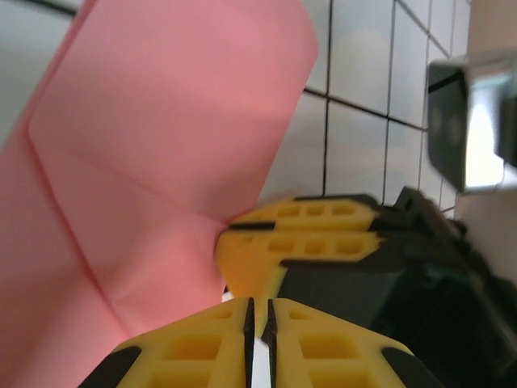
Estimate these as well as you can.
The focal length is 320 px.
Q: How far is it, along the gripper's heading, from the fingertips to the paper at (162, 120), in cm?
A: 4.9 cm
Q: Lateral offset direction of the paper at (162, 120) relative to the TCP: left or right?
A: Left
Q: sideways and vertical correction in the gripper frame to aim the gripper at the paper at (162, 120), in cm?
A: Left by 3.6 cm, up by 4.5 cm
